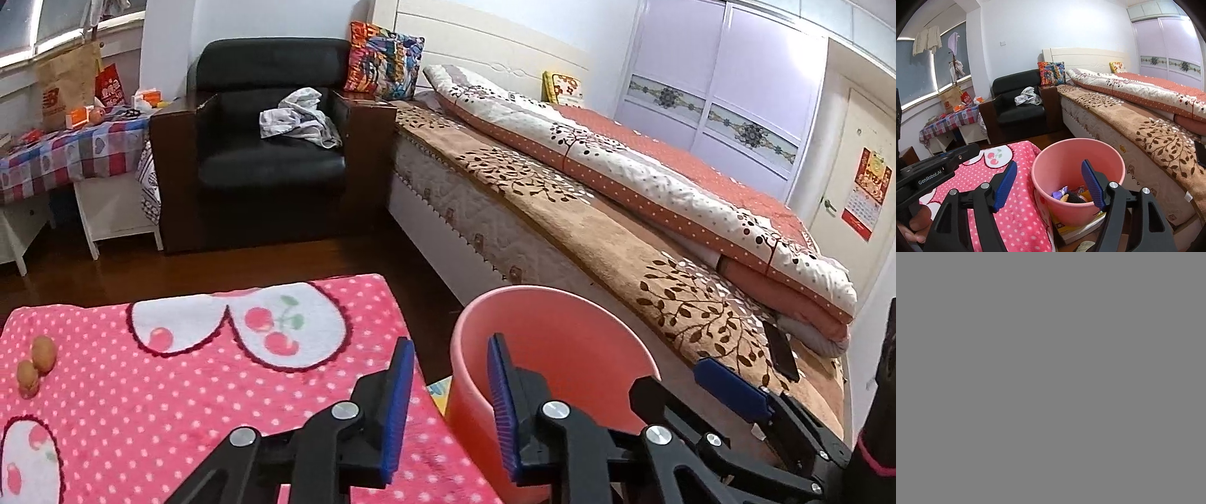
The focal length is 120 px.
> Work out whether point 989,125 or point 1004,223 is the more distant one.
Point 989,125 is further.
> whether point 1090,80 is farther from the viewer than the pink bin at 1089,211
yes
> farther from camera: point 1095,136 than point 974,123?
no
